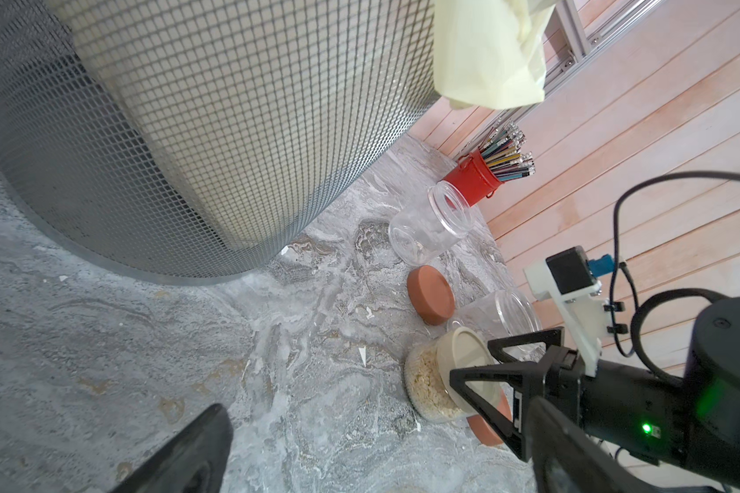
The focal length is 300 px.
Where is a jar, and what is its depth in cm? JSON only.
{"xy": [433, 222], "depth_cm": 38.1}
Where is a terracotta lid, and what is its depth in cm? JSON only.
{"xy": [430, 292], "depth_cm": 40.7}
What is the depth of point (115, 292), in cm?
19.7
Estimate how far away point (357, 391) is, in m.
0.284
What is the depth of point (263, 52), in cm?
9.2
